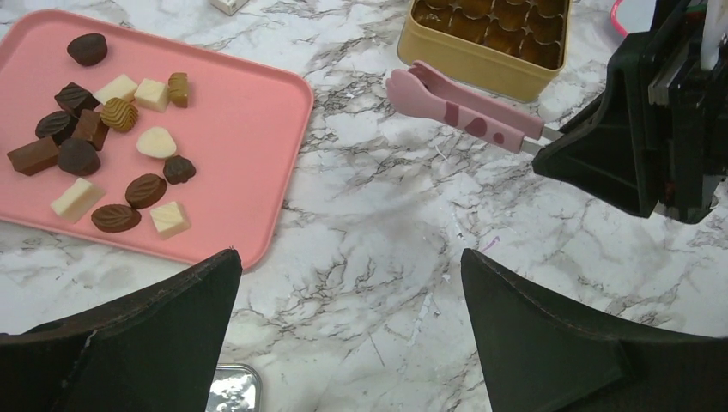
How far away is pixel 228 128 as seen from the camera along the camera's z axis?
378 mm

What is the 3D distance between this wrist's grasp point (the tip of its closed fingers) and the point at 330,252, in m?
0.209

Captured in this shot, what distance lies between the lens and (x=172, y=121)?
371 mm

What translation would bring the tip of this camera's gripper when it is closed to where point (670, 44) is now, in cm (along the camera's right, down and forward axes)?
(13.1, -8.7, 0.1)

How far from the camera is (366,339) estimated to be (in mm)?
334

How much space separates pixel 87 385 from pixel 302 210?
0.983 feet

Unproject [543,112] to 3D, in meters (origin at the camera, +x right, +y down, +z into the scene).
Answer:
(0.215, -0.120, 0.451)

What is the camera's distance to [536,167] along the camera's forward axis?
0.257 meters

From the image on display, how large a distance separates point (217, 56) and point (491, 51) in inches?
11.53

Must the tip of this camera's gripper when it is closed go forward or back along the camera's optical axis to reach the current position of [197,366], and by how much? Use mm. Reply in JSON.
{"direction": "back", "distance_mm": 39}

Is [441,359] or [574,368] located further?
[441,359]

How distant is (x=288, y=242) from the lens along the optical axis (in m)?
0.352

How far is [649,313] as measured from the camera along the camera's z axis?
1.261 feet

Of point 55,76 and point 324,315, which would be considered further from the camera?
point 55,76

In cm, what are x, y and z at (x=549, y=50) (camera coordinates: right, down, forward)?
(20.9, -18.4, 42.3)

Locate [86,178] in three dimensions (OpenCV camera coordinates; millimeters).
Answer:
(-259, -29, 339)

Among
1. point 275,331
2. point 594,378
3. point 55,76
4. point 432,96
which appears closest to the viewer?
point 594,378

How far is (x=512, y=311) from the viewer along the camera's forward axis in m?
0.098

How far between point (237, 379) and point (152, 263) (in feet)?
0.417

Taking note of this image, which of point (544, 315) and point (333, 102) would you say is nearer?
point (544, 315)

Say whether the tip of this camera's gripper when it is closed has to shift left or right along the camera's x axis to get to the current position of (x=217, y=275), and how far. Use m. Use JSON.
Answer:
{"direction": "left", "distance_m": 0.043}

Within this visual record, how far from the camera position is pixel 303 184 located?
1.225ft

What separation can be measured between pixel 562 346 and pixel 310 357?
0.927 ft

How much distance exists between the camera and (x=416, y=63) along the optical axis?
0.280 meters

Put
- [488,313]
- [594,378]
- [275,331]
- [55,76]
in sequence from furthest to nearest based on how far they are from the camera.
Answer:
[55,76] > [275,331] > [488,313] > [594,378]

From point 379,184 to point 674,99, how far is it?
0.869ft

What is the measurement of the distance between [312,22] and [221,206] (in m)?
0.250
